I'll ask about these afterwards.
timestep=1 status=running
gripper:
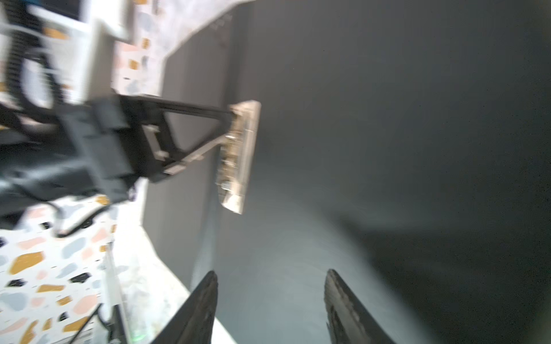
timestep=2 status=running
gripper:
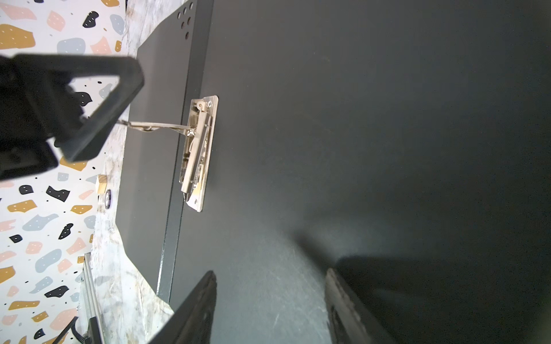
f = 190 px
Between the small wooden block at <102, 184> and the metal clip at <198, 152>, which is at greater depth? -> small wooden block
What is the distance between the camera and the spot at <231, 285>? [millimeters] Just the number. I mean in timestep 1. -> 179
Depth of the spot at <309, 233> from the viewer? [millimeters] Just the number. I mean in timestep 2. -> 106
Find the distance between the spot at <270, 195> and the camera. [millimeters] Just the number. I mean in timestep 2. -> 126
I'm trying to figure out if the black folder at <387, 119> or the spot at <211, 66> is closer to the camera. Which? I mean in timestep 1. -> black folder at <387, 119>
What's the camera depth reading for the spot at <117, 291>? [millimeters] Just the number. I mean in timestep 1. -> 443
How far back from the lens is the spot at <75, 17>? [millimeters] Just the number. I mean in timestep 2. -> 435
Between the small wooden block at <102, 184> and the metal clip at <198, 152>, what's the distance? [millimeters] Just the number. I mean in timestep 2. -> 413
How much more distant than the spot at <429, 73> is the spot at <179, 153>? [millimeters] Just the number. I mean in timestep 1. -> 74
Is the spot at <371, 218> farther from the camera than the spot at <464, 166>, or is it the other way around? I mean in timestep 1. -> spot at <371, 218>
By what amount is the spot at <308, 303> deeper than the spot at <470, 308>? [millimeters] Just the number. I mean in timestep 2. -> 38
